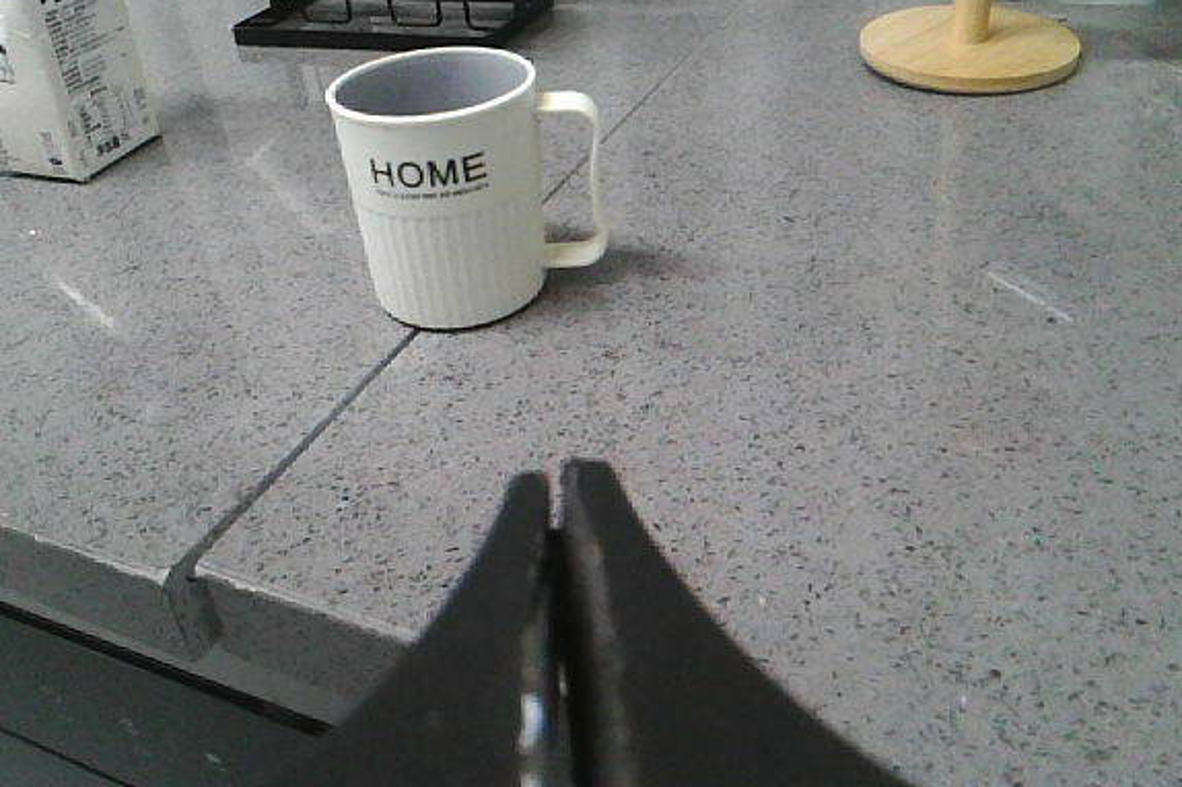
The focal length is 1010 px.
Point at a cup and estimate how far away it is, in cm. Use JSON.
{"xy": [439, 137], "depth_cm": 37.2}
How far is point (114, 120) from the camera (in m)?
0.597
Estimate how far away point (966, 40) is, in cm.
61.9
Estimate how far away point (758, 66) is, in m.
0.654
